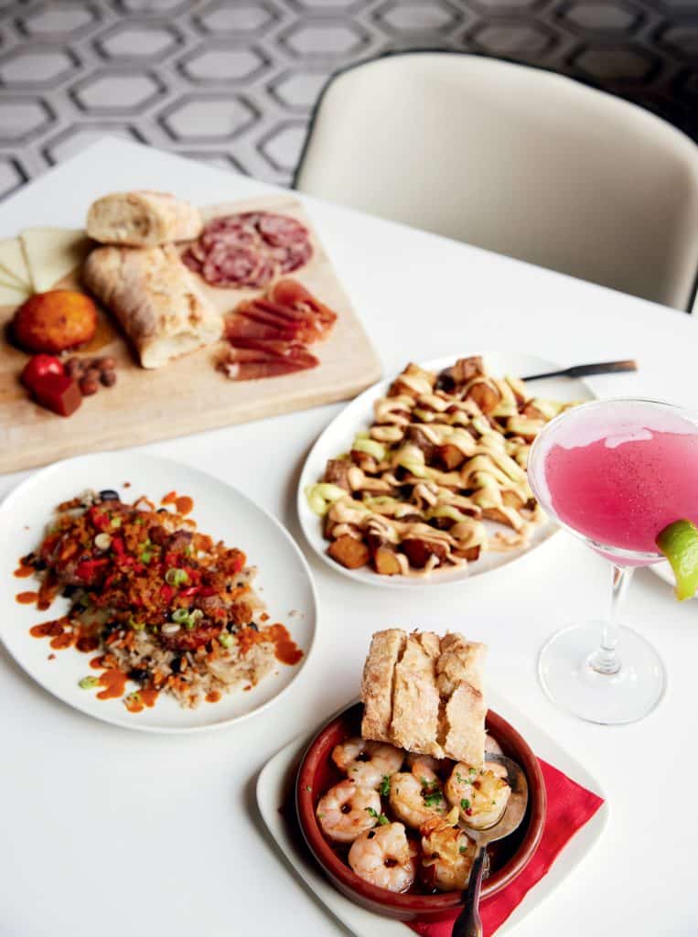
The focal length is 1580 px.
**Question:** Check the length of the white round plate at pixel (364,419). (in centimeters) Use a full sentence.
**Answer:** The maximum extent of the white round plate at pixel (364,419) is roughly 23.3 centimeters.

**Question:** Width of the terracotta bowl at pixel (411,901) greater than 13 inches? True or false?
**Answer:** False.

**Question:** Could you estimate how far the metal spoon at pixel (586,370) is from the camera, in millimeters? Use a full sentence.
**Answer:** The z-distance from the camera to the metal spoon at pixel (586,370) is 1230 millimeters.

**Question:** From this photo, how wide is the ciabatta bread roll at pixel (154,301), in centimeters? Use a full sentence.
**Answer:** The ciabatta bread roll at pixel (154,301) is approximately 7.2 centimeters in width.

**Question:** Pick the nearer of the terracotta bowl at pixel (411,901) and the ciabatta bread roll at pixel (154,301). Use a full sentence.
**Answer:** Comparing how far the terracotta bowl at pixel (411,901) and the ciabatta bread roll at pixel (154,301) are from the camera, the nearer is the terracotta bowl.

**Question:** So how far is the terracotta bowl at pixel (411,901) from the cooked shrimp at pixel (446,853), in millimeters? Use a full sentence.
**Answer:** The actual distance between the terracotta bowl at pixel (411,901) and the cooked shrimp at pixel (446,853) is close to 35 millimeters.

